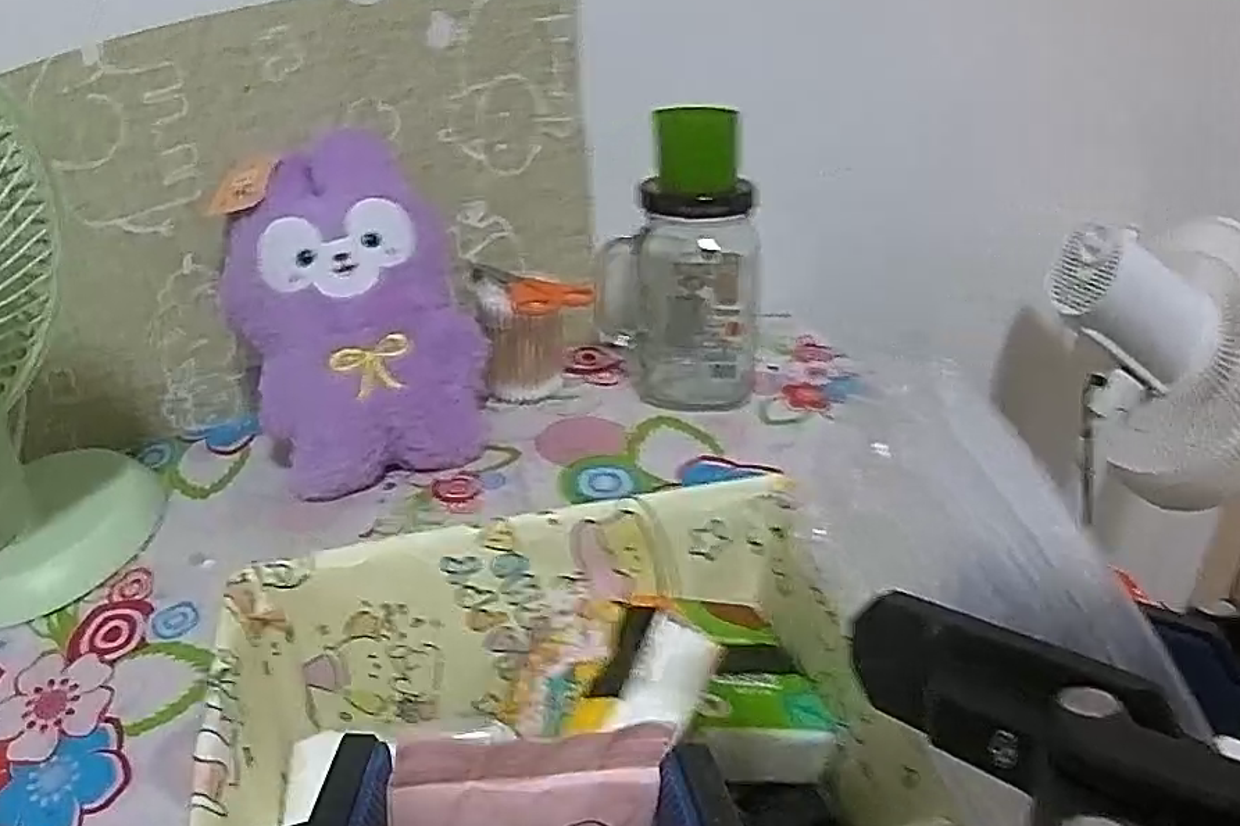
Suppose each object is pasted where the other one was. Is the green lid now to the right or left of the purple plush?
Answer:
left
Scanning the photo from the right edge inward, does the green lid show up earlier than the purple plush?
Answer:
yes
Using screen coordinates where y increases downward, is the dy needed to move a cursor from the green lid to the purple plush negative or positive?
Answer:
positive
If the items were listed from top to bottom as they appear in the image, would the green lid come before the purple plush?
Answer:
yes
